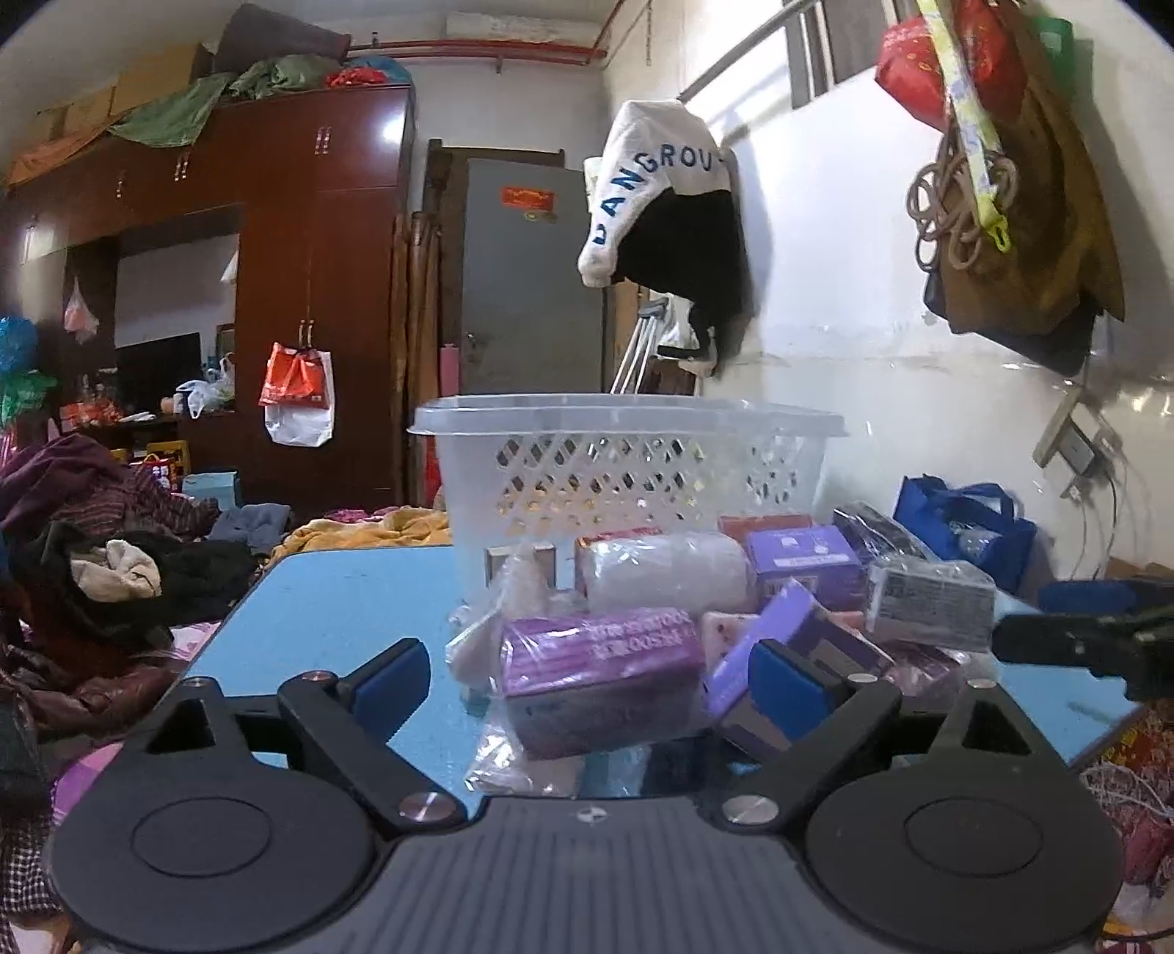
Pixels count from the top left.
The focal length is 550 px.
camera to the white laundry basket at (556, 468) distance pls
Tell me briefly. Answer: Somewhere near 12.3 inches.
camera to the purple plastic-wrapped pack at (593, 684) distance pls
Tell me briefly. Answer: Somewhere near 6.0 inches.
The purple plastic-wrapped pack at (593, 684) less wide than 5 inches? Answer: yep
